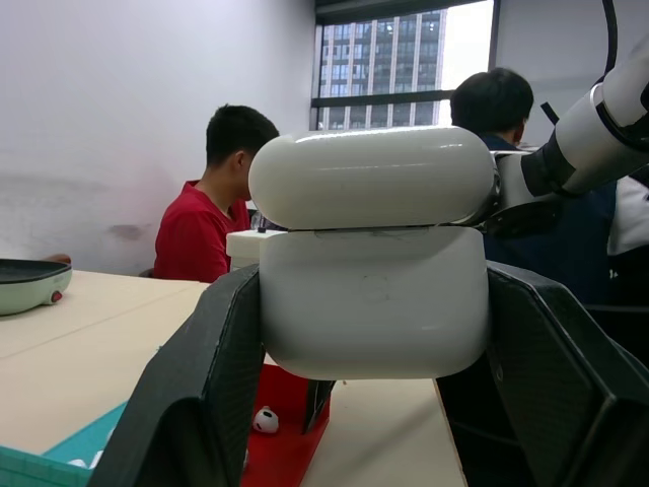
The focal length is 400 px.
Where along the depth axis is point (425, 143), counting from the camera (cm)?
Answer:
8
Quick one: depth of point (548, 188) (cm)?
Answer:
32
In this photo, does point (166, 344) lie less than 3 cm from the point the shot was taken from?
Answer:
No
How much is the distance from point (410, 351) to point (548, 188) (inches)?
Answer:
12
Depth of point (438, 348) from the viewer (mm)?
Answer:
79
